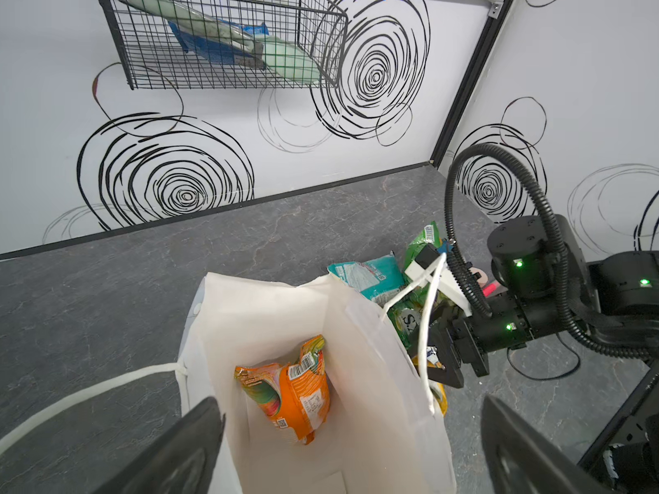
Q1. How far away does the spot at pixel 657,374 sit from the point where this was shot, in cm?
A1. The distance from the camera to the spot at pixel 657,374 is 49.6 cm.

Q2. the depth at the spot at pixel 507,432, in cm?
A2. Looking through the camera, the spot at pixel 507,432 is about 7.3 cm away.

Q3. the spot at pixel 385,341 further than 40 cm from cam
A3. No.

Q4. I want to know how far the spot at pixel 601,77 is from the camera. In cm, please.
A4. The z-distance from the camera to the spot at pixel 601,77 is 51.7 cm.

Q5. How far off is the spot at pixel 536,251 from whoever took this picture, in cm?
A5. From where the picture was taken, the spot at pixel 536,251 is about 23.8 cm away.

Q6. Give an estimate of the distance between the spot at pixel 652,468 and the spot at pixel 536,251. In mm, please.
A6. distance from the spot at pixel 652,468 to the spot at pixel 536,251 is roughly 379 mm

